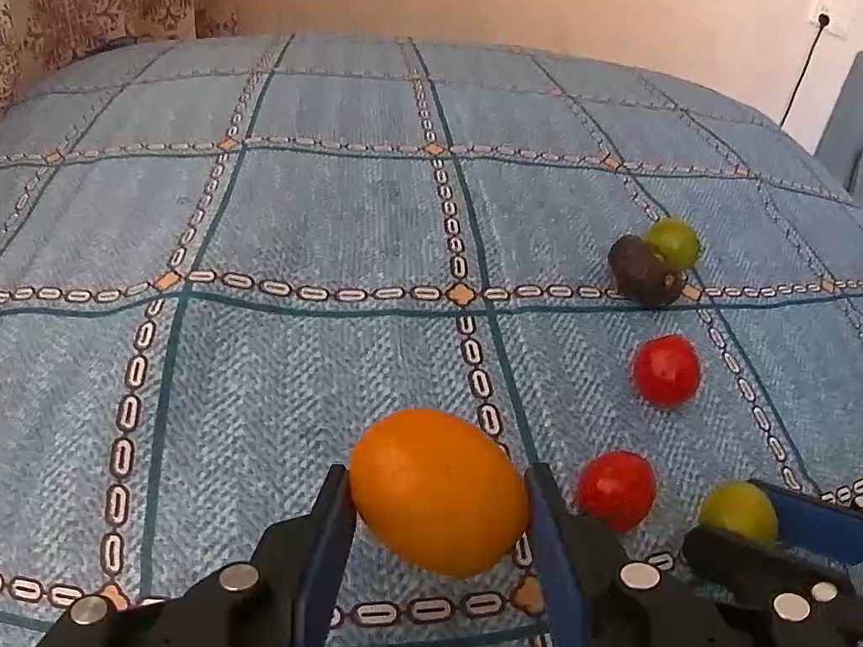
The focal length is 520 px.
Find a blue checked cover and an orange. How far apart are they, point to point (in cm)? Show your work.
Blue checked cover: pixel (193, 261), depth ≈ 20.8 cm
Orange: pixel (437, 490), depth ≈ 10.4 cm
Difference in the image plane ≈ 12.6 cm
Depth difference = 20.8 - 10.4 = 10.4 cm
Total distance = √(difference in the image plane² + depth difference²) = √(12.6² + 10.4²) = 16.3 cm
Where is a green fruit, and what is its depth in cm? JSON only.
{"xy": [737, 505], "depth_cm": 13.8}
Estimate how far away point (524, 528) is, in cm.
11.3
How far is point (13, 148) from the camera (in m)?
0.258
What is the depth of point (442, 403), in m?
0.185
